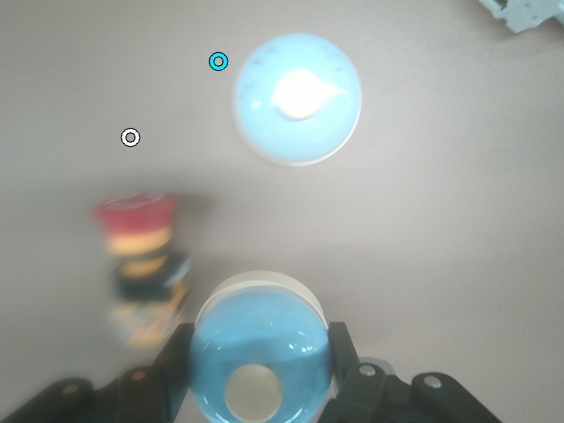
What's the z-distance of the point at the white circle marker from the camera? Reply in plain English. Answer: The depth of the point at the white circle marker is 19 cm.
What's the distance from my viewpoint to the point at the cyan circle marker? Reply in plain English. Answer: The point at the cyan circle marker has a depth from the camera of 18 cm.
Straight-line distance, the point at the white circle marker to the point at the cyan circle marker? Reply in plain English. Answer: The point at the white circle marker and the point at the cyan circle marker sit about 6 cm from each other.
